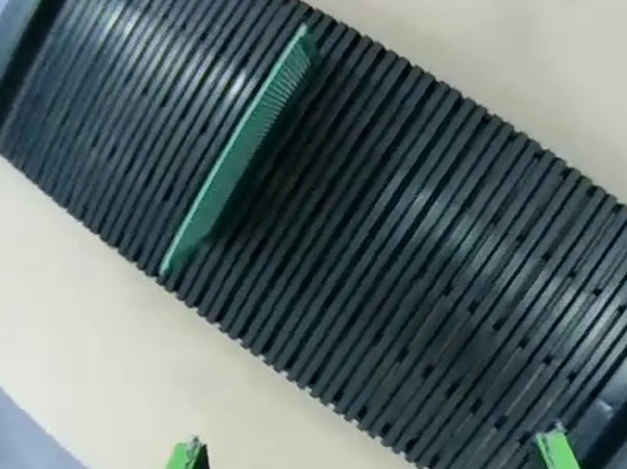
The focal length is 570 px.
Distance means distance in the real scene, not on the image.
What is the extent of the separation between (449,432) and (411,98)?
17.6 centimetres

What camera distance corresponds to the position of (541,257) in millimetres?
268

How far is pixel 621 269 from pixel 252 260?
0.196 m

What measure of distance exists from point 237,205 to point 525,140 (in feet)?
0.517

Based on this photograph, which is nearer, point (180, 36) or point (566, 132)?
point (566, 132)

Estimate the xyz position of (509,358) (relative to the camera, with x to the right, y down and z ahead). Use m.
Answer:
(0.099, 0.062, 0.273)

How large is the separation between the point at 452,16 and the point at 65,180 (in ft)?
0.831

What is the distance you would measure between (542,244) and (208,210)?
0.167 m

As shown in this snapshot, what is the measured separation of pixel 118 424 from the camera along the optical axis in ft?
1.189

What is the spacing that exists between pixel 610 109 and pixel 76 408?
1.299 ft

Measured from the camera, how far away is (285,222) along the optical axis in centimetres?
30.6

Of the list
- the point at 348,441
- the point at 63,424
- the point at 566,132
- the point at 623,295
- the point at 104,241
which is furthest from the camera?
the point at 63,424

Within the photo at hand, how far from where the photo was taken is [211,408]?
33.5cm

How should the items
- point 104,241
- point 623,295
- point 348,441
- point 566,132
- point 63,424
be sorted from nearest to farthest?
point 623,295, point 566,132, point 348,441, point 104,241, point 63,424

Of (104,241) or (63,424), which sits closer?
(104,241)

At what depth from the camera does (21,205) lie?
37.9 cm

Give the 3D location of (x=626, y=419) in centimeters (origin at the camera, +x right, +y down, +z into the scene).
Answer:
(15.6, 9.1, 24.4)

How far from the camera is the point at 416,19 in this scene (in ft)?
0.990

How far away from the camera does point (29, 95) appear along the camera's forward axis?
1.142 feet

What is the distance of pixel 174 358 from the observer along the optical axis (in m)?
0.342

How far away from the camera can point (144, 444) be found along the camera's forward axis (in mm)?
357

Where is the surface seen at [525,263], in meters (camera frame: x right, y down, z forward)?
(0.105, 0.013, 0.270)
